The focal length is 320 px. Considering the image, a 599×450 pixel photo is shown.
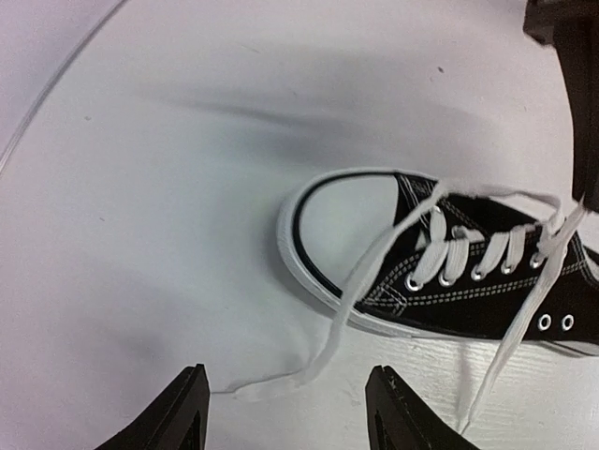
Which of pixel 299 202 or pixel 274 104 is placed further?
pixel 274 104

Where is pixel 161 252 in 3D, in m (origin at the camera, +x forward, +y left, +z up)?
(0.193, 0.084, -0.021)

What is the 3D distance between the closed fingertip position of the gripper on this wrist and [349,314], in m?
0.063

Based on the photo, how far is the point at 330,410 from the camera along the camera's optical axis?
0.152 m

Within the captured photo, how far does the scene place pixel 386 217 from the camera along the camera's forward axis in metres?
0.149

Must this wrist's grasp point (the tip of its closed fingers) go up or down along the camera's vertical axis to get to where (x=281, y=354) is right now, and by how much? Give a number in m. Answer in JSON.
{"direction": "down", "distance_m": 0.023}

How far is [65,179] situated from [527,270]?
1.086 feet

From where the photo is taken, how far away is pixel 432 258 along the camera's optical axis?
5.22 inches

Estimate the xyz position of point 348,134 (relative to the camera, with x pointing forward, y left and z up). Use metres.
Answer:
(0.213, -0.040, 0.059)

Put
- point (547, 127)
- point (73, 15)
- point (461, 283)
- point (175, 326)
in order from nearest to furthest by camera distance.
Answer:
point (461, 283), point (175, 326), point (547, 127), point (73, 15)

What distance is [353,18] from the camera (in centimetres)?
26.3

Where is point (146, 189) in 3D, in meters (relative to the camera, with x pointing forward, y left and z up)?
(0.212, 0.104, 0.021)

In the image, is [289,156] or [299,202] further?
[289,156]

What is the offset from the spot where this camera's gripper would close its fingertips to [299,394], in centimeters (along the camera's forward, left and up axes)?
(6.3, -0.4, -4.4)

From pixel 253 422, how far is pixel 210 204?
0.136m

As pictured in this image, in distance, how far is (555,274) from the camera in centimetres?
11.4

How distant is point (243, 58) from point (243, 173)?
0.386 feet

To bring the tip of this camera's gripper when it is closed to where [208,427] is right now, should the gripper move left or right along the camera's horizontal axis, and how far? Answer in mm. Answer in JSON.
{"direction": "left", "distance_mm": 48}

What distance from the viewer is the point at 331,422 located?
15.0 centimetres

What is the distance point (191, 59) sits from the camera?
10.17 inches

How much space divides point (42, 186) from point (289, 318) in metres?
0.245

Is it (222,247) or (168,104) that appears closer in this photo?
(222,247)

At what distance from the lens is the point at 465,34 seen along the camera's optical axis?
9.84 inches

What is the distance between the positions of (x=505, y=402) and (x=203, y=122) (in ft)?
0.928

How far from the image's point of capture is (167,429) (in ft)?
0.198

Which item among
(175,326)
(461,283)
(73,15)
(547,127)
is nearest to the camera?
(461,283)

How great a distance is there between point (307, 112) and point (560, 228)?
7.09 inches
